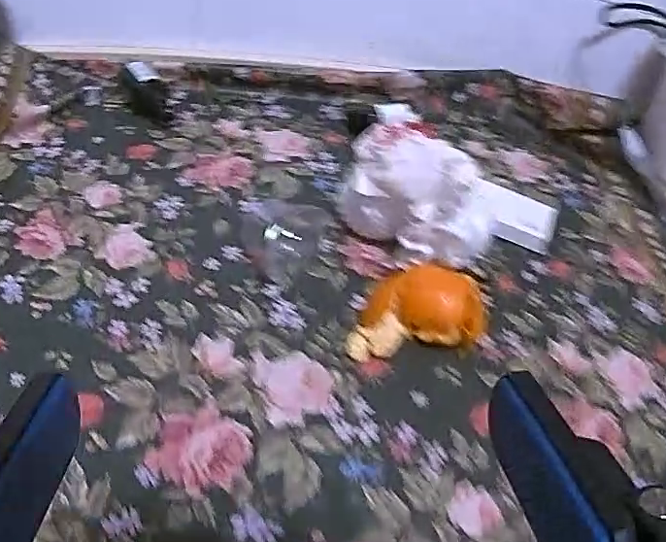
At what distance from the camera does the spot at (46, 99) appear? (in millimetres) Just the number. 523
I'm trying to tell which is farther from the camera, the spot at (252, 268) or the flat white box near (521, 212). flat white box near (521, 212)
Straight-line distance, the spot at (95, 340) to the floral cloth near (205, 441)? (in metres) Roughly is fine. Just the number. 0.10
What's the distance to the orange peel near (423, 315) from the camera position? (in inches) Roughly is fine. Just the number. 16
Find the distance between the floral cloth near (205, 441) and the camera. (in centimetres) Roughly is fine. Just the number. 34
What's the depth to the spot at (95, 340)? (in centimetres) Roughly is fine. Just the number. 37
